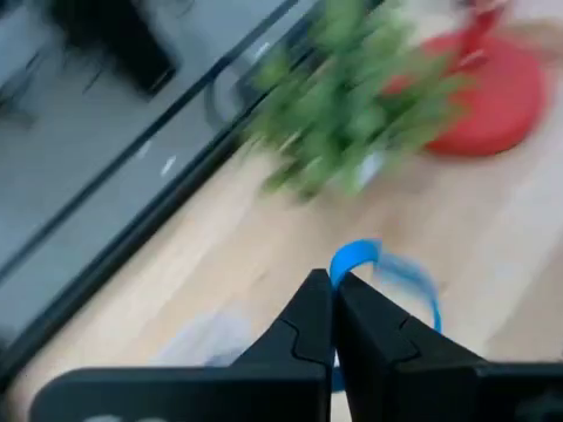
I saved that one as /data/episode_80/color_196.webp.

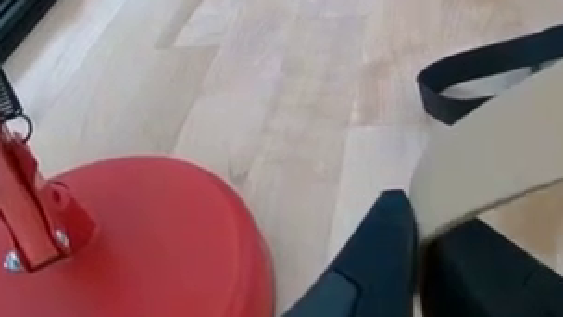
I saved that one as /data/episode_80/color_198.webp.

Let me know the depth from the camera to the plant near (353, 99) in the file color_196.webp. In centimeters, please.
24.8 cm.
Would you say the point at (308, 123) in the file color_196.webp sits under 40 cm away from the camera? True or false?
True.
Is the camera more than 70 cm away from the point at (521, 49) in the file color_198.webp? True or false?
False.
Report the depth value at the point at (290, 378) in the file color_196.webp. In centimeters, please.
3.4 cm.
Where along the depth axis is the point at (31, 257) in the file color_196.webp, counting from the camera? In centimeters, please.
153.1 cm.
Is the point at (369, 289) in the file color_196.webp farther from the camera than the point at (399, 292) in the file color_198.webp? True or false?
True.
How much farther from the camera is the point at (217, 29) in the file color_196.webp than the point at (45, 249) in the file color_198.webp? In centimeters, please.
172.9 cm.
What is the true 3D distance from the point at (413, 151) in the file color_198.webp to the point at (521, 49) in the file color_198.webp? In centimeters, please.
7.6 cm.
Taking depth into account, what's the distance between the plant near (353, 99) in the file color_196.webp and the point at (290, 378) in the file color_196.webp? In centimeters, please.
23.6 cm.
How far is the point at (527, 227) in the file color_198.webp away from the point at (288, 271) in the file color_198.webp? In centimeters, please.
10.1 cm.
